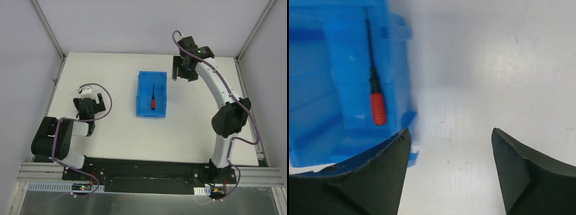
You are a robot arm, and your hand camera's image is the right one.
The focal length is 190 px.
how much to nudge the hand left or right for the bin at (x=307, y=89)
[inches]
left by 7.9 in
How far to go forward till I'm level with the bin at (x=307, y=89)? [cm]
about 10.8 cm
